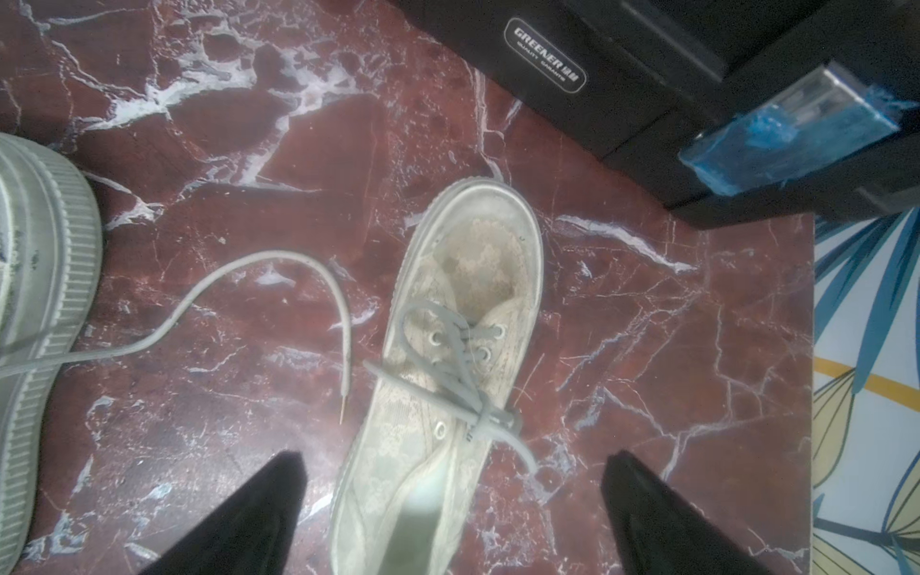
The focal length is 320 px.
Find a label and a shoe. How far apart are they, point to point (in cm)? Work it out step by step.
Label: at (525, 40), depth ≈ 20.5 cm
Shoe: at (465, 308), depth ≈ 19.5 cm
Gap in the image plane ≈ 16.3 cm
Depth gap = 20.5 − 19.5 = 1.0 cm
Distance = √(gap in the image plane² + depth gap²) = √(16.3² + 1.0²) = 16.3 cm
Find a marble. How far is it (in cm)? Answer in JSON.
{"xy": [254, 124], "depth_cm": 23.1}
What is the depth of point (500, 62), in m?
0.236
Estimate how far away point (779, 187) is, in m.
0.184
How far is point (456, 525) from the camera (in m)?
0.170
